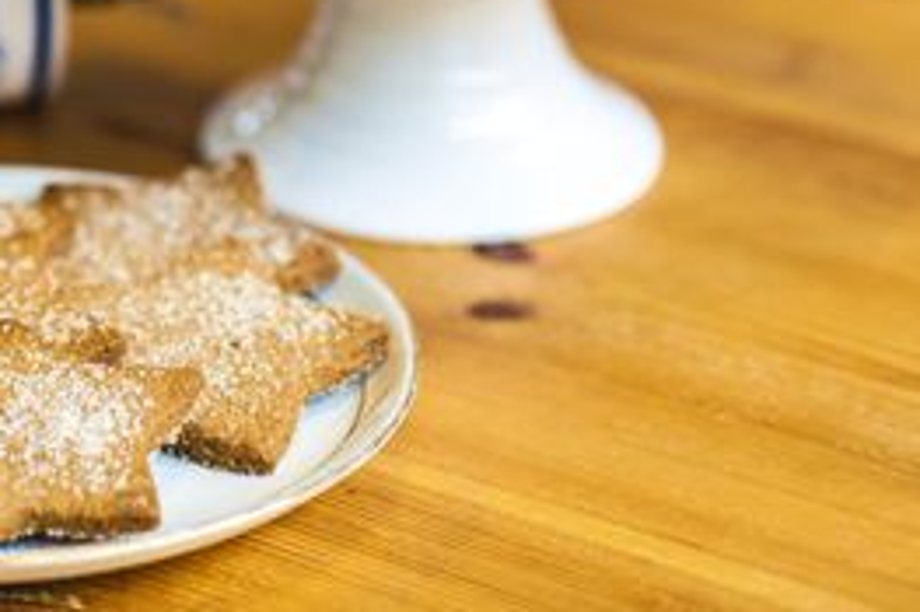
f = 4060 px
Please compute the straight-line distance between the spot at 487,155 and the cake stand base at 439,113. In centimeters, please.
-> 1.8 centimeters
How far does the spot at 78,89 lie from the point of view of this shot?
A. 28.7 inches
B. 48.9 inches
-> B.
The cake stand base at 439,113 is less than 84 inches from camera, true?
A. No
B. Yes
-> B.
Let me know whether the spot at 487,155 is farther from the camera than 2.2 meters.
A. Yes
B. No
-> B.
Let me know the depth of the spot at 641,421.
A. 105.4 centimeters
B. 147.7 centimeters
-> A.
